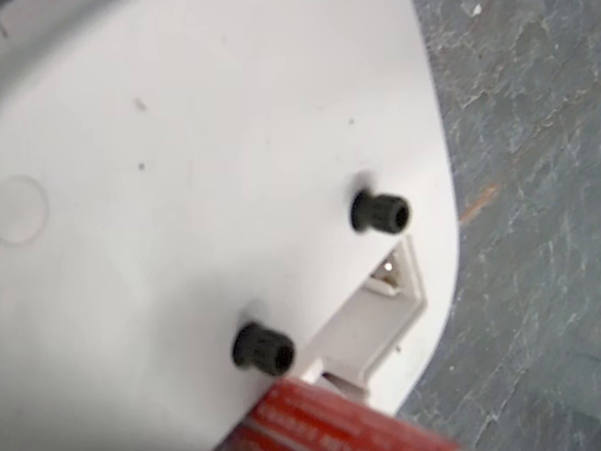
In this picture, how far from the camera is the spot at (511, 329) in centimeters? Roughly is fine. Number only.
25
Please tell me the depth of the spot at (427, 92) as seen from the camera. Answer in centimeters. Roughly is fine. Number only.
12
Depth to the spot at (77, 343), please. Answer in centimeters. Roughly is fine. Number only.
7
